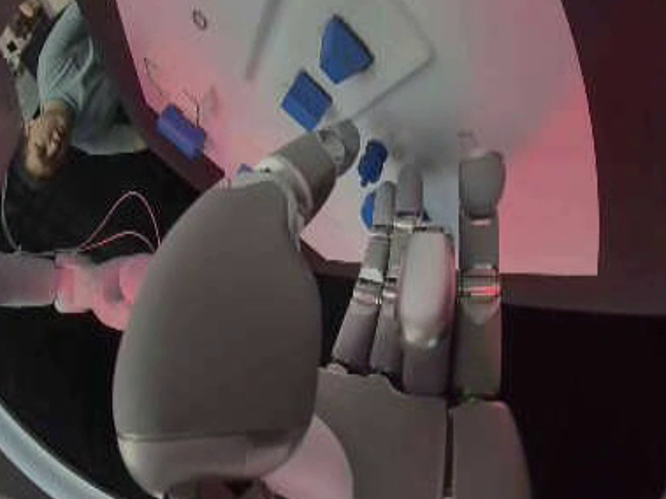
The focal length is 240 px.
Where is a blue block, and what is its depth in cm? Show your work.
Location: (343, 53)
Edges: (324, 30), (356, 74)
Apparent size = √((356 − 324)² + (74 − 30)²) = 54 px
Real size ≈ 2.0 cm
Distance = focal length × real size / apparent size = 240 × 2.0 / 54 = 8.9 cm
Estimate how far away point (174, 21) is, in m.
0.127
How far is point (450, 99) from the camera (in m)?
0.093
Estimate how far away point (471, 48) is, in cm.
6.9
